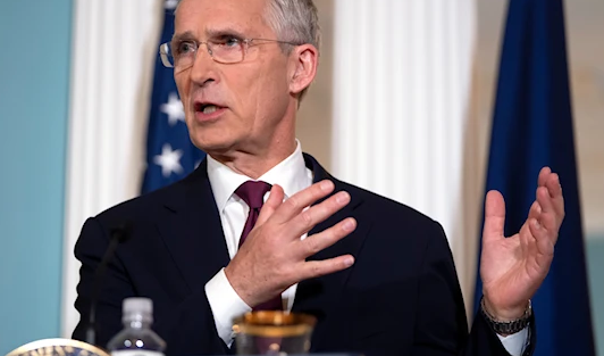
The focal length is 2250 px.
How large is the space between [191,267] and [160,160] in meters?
3.00

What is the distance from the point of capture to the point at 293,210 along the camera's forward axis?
4.36 meters

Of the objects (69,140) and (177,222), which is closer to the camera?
(177,222)

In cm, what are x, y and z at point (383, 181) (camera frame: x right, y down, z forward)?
(29, 1, 816)

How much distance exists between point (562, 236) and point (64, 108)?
8.49 feet

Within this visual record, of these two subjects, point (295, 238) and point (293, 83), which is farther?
point (293, 83)

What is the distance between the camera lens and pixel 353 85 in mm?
8367

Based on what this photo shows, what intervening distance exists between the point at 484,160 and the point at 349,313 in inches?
125

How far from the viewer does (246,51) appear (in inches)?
227

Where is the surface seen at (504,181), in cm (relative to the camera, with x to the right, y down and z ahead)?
(68, 1, 756)

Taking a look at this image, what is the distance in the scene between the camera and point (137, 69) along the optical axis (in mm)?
8756

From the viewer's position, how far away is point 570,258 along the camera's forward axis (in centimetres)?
715

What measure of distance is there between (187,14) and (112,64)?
10.1ft

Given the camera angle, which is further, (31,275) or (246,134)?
(31,275)

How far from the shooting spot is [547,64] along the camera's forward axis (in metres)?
7.55

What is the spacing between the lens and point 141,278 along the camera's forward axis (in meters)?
5.17

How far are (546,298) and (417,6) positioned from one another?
163 centimetres

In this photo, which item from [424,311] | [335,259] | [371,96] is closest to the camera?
[335,259]

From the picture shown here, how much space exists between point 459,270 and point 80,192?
1.58 metres

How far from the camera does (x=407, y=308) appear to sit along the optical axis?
5.25m

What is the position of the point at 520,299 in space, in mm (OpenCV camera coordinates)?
(448, 249, 4614)

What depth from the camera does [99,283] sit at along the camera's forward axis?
349 centimetres

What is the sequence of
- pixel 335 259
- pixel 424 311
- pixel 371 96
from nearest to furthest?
pixel 335 259, pixel 424 311, pixel 371 96
